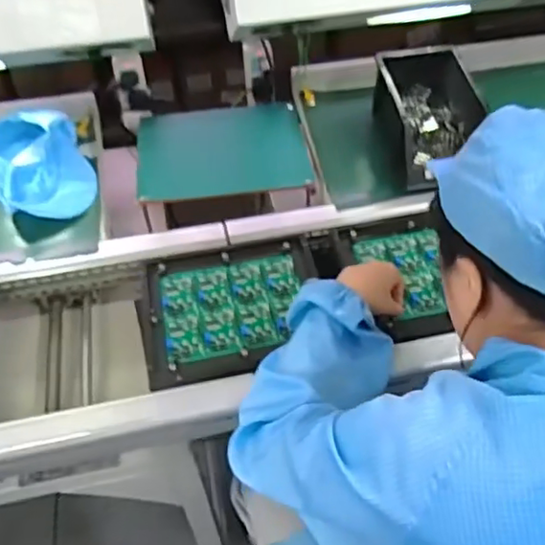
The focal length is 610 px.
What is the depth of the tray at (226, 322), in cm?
89.7
